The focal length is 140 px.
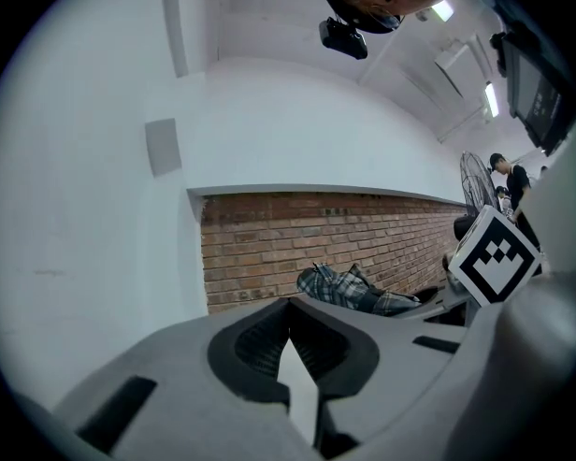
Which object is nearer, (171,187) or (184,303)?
(184,303)

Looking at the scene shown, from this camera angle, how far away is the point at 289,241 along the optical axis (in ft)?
2.469

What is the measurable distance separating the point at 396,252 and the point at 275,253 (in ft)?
3.041

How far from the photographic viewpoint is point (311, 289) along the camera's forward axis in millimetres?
214

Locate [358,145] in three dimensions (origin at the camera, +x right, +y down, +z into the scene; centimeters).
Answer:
(50.5, -60.8, 85.5)

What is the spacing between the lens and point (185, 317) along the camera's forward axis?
1.324ft

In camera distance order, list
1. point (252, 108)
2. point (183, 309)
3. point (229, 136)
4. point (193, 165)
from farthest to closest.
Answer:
point (252, 108) → point (229, 136) → point (193, 165) → point (183, 309)

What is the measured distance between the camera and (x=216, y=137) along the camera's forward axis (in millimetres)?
603

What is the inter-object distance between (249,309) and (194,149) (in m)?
0.794

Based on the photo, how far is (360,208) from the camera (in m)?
0.919

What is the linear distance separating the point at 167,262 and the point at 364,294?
1.966 feet

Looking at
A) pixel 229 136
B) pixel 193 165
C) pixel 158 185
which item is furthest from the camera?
pixel 229 136

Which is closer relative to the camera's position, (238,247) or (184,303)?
(184,303)

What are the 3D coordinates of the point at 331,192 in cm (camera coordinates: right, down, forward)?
(28.6, -25.2, 88.6)

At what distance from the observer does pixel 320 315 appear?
78 millimetres

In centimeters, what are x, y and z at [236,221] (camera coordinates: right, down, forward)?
(-27.1, -4.9, 71.0)

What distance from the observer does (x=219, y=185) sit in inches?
22.50

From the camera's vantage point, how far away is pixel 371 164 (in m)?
0.846

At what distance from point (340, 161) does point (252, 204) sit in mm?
579

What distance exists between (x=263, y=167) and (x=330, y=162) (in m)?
0.391

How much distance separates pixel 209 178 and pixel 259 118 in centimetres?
48.3

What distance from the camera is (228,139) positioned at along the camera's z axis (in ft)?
2.029

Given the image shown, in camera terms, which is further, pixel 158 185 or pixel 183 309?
pixel 158 185
